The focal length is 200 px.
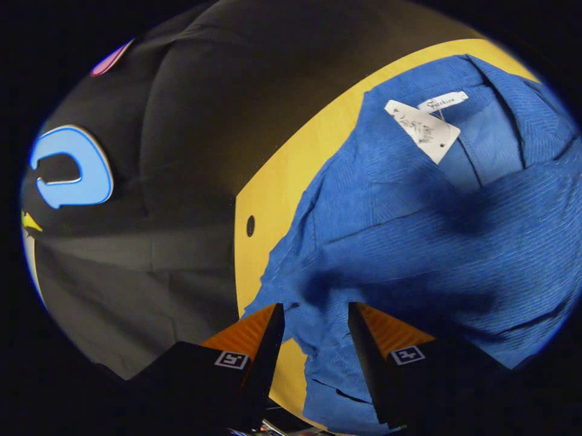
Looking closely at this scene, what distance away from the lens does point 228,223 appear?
0.623m

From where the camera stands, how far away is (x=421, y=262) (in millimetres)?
121

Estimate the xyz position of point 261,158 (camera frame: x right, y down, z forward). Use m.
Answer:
(-0.063, -0.142, 0.390)

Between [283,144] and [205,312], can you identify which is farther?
[205,312]

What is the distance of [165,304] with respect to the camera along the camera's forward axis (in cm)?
70.3

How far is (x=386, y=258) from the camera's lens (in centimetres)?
15.0

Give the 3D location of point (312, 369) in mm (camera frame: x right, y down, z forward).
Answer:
(27, 246, 196)

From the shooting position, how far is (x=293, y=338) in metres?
0.240

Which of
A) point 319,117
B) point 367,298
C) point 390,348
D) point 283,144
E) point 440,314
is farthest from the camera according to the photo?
point 283,144

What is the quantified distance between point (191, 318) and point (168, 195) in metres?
0.826

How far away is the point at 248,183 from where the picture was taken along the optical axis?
0.488 metres

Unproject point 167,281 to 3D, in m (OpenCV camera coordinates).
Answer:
(-0.542, 0.307, 0.673)

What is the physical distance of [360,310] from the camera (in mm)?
117

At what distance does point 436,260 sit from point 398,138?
0.126m

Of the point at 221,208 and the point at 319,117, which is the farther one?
the point at 221,208

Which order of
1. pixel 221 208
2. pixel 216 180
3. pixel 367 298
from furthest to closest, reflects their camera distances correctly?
pixel 221 208, pixel 216 180, pixel 367 298

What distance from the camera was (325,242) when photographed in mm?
223

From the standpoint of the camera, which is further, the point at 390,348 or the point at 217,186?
the point at 217,186

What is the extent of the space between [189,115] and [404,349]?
1.109 ft

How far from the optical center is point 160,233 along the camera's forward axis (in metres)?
0.554

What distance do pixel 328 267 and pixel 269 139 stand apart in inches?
10.56

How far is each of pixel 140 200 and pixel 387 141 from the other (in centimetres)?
52.6

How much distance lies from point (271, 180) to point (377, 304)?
31.2 centimetres
